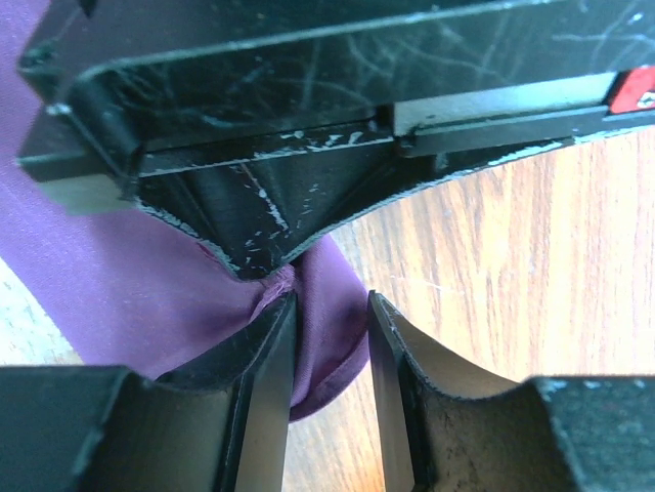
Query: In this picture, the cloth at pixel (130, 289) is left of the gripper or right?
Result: Left
